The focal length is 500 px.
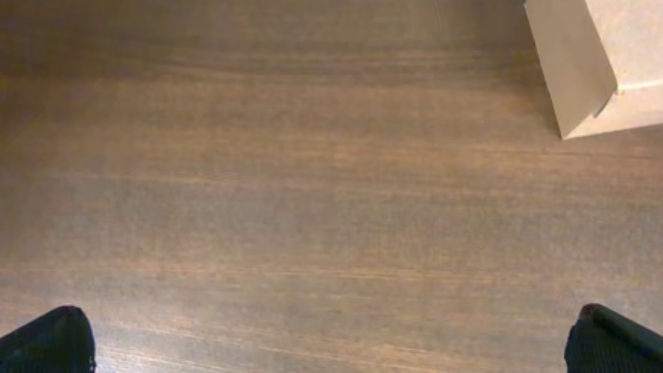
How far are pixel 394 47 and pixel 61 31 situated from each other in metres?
0.341

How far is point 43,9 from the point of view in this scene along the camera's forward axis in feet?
1.670

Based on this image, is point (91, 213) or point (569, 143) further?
point (91, 213)

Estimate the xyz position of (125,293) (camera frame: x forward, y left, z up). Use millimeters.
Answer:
(427, 175, -90)

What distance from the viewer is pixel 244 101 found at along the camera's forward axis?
45.4cm

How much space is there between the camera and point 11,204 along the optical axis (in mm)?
460

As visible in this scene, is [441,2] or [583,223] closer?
[583,223]

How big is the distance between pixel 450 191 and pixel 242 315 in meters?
0.199

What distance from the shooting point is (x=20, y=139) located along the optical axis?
1.559ft

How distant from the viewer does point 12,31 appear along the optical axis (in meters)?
0.508

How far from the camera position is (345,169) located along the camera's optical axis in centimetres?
42.6

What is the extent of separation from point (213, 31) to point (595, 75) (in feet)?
1.111

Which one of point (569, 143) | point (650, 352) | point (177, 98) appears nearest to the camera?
point (650, 352)

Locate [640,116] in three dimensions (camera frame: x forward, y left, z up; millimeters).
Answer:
(365, -235, 53)

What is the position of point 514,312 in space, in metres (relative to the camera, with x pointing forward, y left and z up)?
(0.384, -0.141, -0.097)

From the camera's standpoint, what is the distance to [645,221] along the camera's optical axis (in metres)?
0.386

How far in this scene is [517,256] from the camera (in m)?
0.393

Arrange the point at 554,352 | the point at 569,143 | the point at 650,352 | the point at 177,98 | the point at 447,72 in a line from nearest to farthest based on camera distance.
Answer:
the point at 650,352 → the point at 554,352 → the point at 569,143 → the point at 447,72 → the point at 177,98

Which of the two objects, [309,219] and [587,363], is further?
[309,219]

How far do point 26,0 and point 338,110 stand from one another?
14.29 inches

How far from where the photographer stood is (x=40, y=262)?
443mm

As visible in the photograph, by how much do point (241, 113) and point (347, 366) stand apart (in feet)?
0.769

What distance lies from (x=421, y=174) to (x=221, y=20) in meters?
0.247
